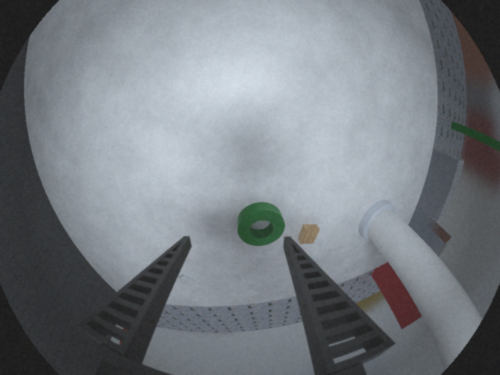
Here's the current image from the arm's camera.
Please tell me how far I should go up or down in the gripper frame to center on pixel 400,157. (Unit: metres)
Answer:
up 0.059 m
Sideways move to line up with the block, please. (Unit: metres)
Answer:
right 0.099 m
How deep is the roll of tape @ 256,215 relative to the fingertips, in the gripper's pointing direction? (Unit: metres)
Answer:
0.097 m
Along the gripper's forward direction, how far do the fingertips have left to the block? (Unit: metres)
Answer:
0.118 m
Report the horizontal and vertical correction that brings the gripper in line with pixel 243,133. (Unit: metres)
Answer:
right 0.002 m / up 0.073 m
